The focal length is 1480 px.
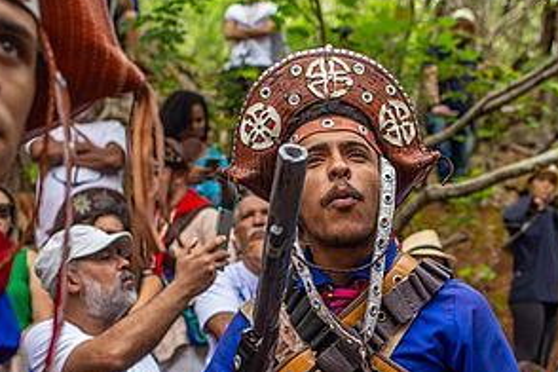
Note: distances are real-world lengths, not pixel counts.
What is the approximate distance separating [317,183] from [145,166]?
1.56 m

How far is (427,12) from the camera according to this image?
14354 mm

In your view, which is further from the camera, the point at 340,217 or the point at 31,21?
the point at 340,217

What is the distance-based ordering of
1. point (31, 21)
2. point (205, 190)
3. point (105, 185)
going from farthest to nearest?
point (205, 190) → point (105, 185) → point (31, 21)

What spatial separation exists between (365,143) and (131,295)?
1.90 metres

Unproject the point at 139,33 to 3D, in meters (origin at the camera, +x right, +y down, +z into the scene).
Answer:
(-1.19, -1.30, 12.89)

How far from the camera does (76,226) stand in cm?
635

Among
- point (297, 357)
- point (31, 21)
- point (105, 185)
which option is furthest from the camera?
point (105, 185)

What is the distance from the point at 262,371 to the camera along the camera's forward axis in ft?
13.5

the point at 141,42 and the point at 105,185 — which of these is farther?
the point at 141,42

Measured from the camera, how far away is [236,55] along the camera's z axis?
13014 millimetres

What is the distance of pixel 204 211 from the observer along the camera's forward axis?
27.5ft

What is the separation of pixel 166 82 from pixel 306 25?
1.95m

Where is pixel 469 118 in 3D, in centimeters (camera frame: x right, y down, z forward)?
(139, -49, 1075)

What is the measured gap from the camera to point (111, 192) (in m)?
6.97

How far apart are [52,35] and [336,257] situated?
1911 millimetres

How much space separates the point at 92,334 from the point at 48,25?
324 cm

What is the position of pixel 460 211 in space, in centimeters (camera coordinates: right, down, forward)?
(181, 25, 1476)

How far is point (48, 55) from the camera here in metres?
2.93

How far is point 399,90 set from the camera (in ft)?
16.4

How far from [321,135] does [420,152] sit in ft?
1.33

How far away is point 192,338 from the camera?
290 inches

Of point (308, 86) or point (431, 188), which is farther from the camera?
point (431, 188)
